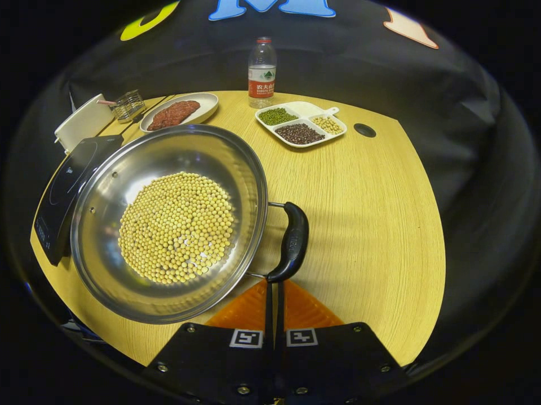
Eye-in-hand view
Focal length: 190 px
Depth ordering question: point column 147, row 260 in front of the divided tray @ column 300, row 123 relative to the camera? Format: JSON

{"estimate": true}

Depth ordering question: point column 161, row 153 in front of point column 391, row 286 relative to the camera? Format: JSON

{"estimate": false}

Depth ordering question: point column 412, row 293 in front of point column 321, row 110 relative to the camera? Format: JSON

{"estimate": true}

How far away does point column 277, row 243 sit from the point where this was shot in cm? A rough figure will do. Format: JSON

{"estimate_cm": 21}

distance point column 194, row 319 and the steel pot @ column 136, row 281
[cm] A rough figure will do. Format: JSON

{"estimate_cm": 9}

